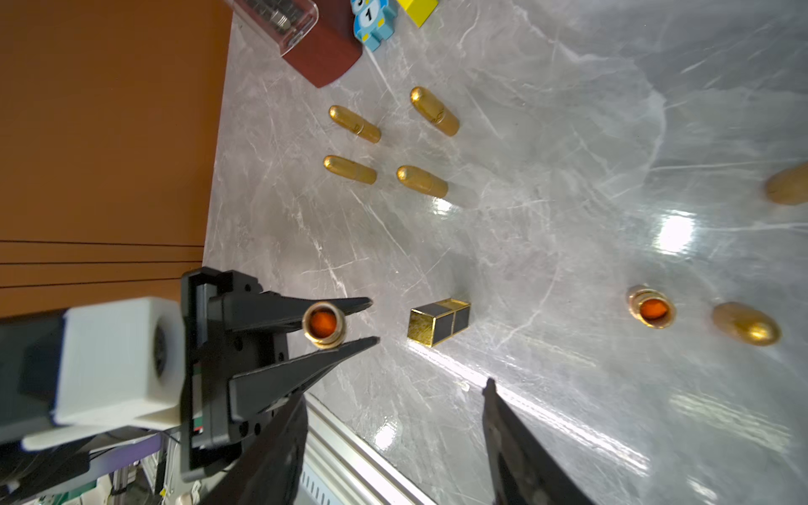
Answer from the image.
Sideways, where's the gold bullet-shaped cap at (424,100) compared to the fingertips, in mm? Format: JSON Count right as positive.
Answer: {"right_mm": 23}
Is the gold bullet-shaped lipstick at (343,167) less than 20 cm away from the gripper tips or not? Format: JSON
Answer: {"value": false}
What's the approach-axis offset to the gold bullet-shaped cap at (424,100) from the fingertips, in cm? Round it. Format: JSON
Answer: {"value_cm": 20}
